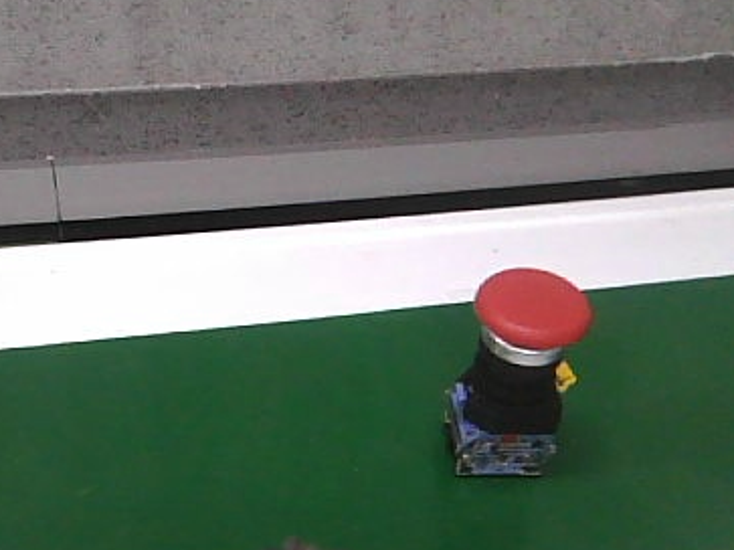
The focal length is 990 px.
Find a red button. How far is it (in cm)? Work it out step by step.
Position in the image: (526, 306)
Edges: (476, 309), (591, 309)
Span in pixels = 591 - 476 = 115 px
Actual span ~ 3.8 cm
Distance = focal length * actual span / span in pixels = 990 * 3.8 / 115 = 32.7 cm
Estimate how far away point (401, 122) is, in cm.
56.4
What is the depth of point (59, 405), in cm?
38.9
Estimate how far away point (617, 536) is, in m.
0.35
